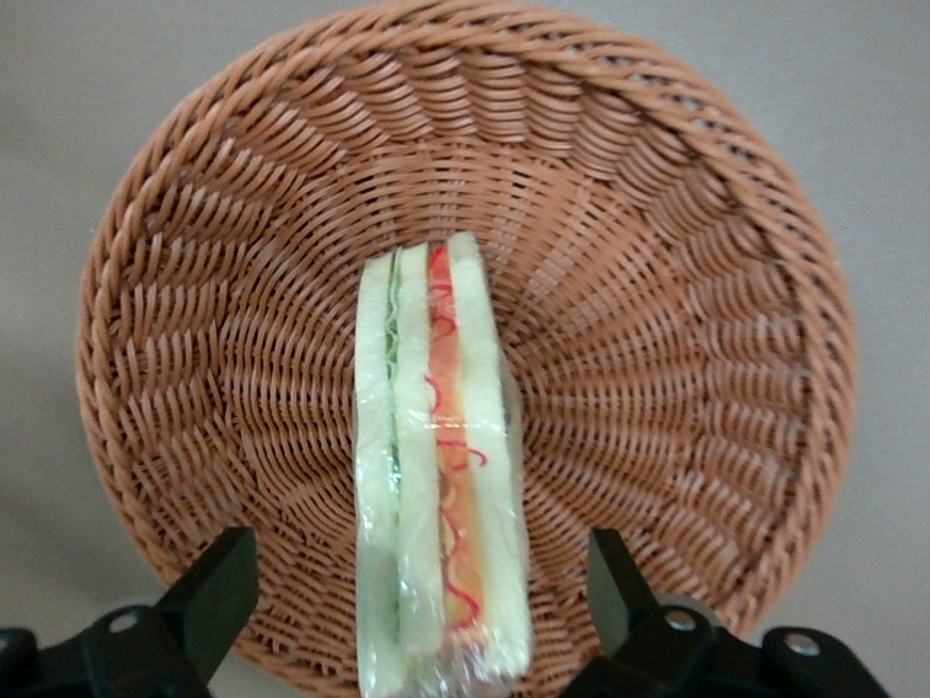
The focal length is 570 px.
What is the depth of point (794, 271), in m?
0.186
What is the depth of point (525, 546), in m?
0.175
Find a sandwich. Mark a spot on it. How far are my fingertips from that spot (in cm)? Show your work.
Where the fingertips would meet: at (427, 537), depth ≈ 16.3 cm
Sandwich: at (436, 479), depth ≈ 17.3 cm
Forward = object depth - fingertip depth = 17.3 - 16.3 = 1.0 cm
Right of the fingertips ≈ 0.2 cm
Down from the fingertips ≈ -1.5 cm
Straight-line distance = sqrt(forward^2 + right^2 + down^2) = sqrt(1.0^2 + 0.2^2 + (-1.5)^2) = 1.8 cm
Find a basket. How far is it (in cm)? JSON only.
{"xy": [683, 293], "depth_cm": 23.5}
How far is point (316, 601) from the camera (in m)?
0.273
